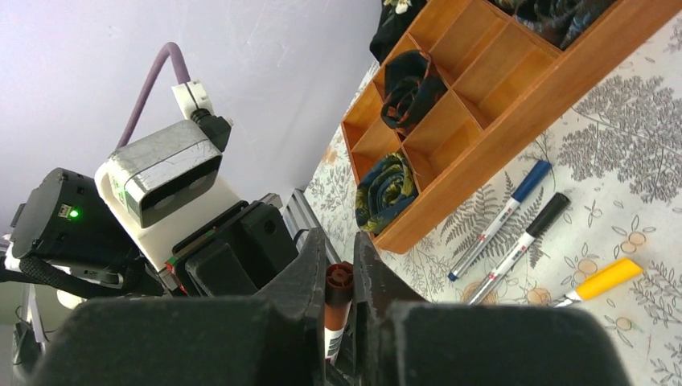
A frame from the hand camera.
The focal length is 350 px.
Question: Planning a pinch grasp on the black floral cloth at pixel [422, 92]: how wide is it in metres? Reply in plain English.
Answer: Just about 0.092 metres.

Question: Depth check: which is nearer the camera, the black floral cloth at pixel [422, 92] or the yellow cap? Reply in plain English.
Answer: That's the yellow cap.

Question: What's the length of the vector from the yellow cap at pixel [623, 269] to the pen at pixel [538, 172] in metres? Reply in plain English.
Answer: 0.103 metres or so.

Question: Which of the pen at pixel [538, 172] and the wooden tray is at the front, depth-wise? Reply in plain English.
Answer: The pen is closest.

